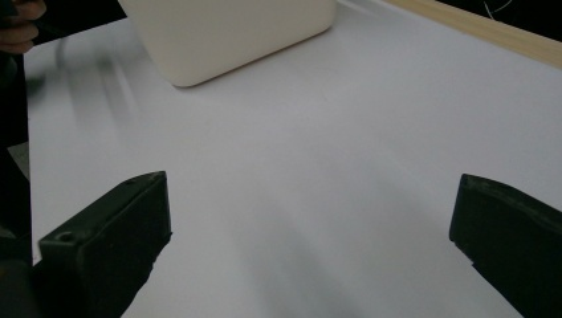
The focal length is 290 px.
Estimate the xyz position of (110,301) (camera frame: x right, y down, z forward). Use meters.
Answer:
(-0.036, 0.030, 0.061)

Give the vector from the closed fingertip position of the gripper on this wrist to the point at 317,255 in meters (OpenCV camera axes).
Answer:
(0.017, 0.060, 0.088)

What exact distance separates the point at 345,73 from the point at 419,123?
107 millimetres

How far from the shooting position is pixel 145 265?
0.240 ft

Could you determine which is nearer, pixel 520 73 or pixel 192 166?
pixel 192 166

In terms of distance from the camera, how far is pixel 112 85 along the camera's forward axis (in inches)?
14.60

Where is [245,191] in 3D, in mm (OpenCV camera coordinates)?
(-29, 27, 242)

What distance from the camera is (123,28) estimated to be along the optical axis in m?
0.480

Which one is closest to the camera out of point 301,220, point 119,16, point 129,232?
point 129,232

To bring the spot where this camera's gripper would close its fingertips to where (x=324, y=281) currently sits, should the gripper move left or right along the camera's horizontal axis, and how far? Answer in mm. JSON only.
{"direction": "right", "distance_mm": 20}

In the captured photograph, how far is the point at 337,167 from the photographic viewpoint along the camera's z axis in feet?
0.806

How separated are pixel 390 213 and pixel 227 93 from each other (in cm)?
21.9

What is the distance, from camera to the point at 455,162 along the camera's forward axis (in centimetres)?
23.4

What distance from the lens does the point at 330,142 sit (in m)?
0.265

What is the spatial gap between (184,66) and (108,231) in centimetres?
28.9

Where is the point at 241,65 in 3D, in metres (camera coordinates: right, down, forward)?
(-0.048, -0.115, 0.355)

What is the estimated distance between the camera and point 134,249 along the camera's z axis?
0.069 m

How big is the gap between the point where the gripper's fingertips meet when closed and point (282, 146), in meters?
0.158

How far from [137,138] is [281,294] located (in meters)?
0.219

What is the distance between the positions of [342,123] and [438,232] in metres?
0.127

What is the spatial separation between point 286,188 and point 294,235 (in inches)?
1.64

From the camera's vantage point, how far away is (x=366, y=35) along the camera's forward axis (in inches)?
15.00

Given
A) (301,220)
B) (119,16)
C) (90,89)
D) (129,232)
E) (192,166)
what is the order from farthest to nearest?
(119,16)
(90,89)
(192,166)
(301,220)
(129,232)

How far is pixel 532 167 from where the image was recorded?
0.222 m

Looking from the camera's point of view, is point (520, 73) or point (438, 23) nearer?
point (520, 73)

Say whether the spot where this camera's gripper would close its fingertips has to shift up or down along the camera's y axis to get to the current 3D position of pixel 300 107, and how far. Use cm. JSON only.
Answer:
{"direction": "up", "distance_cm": 6.0}

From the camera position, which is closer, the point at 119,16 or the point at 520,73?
the point at 520,73
